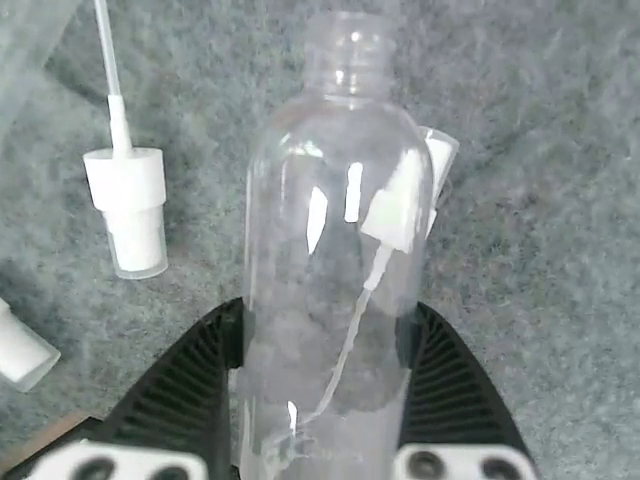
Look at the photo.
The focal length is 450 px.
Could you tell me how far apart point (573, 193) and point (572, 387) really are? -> Roughly 3.6 in.
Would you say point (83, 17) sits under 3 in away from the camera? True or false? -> false
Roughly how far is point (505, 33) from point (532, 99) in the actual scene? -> That's roughly 1.1 in.
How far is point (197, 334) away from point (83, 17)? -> The distance is about 4.8 in.
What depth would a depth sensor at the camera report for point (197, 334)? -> 4.4 in from the camera.
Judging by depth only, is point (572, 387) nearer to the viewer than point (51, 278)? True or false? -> false
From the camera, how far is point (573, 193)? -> It's about 7.6 in away.
